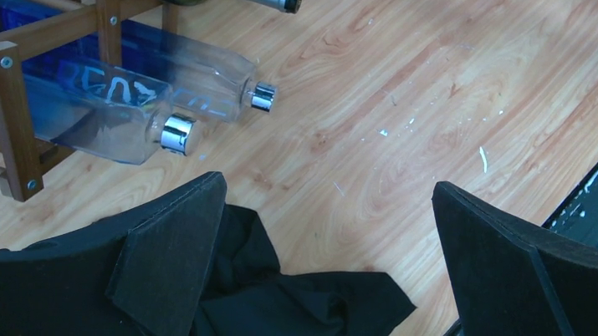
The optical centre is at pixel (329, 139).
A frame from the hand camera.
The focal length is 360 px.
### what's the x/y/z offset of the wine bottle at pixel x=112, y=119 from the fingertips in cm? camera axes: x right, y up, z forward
(-17.2, 3.4, 13.5)

